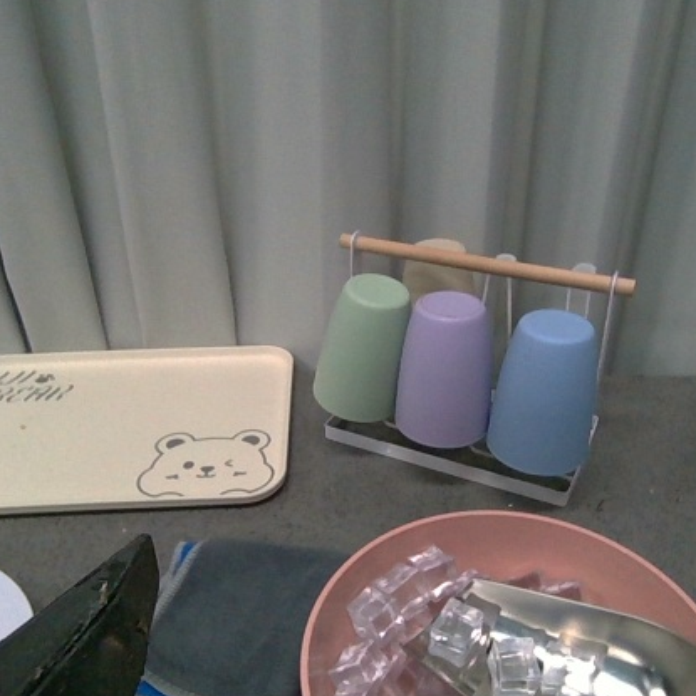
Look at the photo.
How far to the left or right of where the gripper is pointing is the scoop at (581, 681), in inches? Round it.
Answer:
4 inches right
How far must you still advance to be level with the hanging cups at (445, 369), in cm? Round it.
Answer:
roughly 37 centimetres
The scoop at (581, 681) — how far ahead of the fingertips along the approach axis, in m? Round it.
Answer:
roughly 0.13 metres
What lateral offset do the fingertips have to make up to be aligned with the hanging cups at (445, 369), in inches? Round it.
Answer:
2 inches right
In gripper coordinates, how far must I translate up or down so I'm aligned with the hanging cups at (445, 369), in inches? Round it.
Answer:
6 inches down
